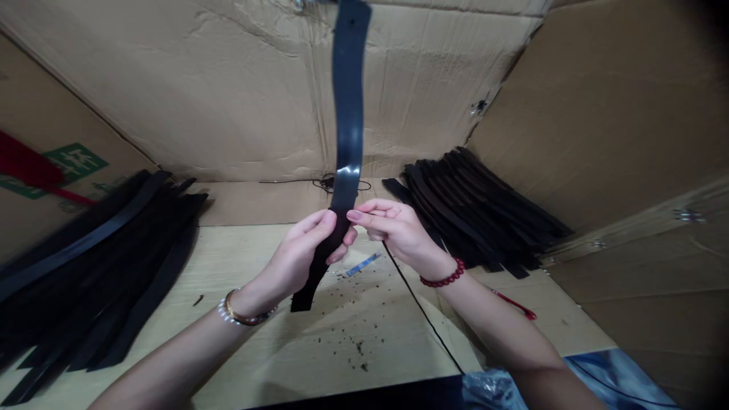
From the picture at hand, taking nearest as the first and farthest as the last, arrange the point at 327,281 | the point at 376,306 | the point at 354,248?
the point at 376,306
the point at 327,281
the point at 354,248

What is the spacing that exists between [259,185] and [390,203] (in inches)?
19.78

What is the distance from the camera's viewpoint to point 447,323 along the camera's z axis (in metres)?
0.29

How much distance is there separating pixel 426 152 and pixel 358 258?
471mm

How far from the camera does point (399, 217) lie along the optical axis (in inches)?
8.25

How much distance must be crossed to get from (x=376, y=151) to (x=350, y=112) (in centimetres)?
38.8

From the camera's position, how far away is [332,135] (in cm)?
47.3

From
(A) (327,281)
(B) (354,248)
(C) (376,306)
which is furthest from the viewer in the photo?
(B) (354,248)

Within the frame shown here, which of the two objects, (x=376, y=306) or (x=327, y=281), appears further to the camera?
(x=327, y=281)

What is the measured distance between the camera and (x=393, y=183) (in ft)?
1.94

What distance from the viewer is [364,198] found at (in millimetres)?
541

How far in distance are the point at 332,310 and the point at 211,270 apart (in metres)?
0.25

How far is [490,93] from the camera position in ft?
1.38

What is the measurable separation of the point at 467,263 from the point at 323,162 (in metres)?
0.50

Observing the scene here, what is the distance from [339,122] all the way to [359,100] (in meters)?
0.03

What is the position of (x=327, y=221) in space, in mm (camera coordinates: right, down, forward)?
(-35, 21, 179)

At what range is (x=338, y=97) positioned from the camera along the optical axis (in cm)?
15.0

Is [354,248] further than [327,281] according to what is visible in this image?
Yes

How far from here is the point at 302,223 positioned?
19.4cm

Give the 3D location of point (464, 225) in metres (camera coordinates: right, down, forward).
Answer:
(0.211, 0.054, 0.371)

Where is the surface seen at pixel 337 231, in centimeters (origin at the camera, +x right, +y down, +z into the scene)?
(-2.9, 3.8, 20.3)

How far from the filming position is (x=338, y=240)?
8.11 inches
